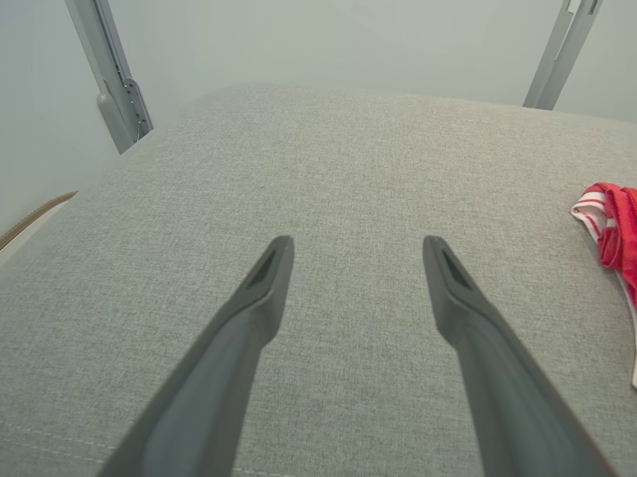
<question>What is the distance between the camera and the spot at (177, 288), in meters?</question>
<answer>0.213 meters</answer>
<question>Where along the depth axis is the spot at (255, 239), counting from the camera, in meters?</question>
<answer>0.236 meters</answer>
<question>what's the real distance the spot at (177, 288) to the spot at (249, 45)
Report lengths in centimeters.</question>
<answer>69.9 centimeters</answer>
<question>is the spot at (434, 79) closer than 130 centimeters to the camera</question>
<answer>yes</answer>
